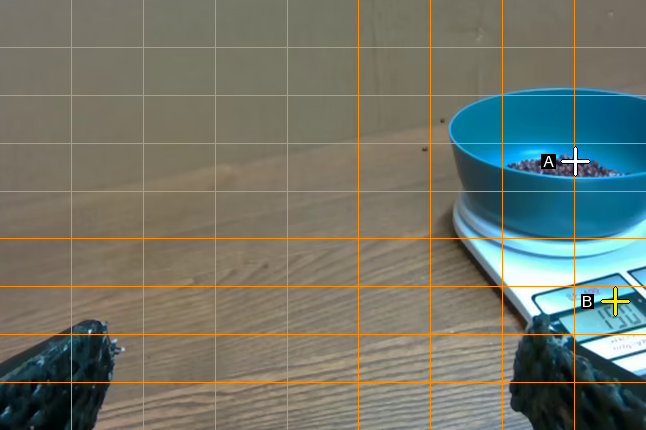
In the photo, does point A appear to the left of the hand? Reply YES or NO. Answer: NO
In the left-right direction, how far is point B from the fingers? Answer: Roughly 0.194 metres to the right for point B.
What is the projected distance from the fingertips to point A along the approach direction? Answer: About 0.289 metres along the axis.
